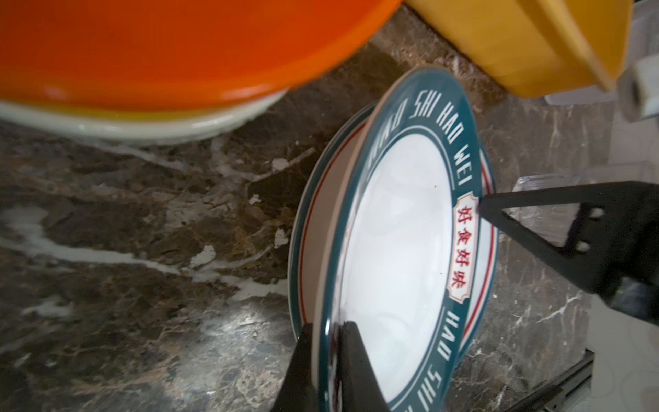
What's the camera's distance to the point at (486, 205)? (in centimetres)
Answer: 18.9 cm.
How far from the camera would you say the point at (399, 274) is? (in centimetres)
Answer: 16.0 cm.
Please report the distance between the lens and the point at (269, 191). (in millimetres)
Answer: 128 mm.
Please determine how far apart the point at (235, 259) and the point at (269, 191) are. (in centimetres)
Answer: 3.8 cm.
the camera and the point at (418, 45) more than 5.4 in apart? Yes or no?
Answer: Yes.
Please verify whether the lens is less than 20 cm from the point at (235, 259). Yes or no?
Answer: Yes.
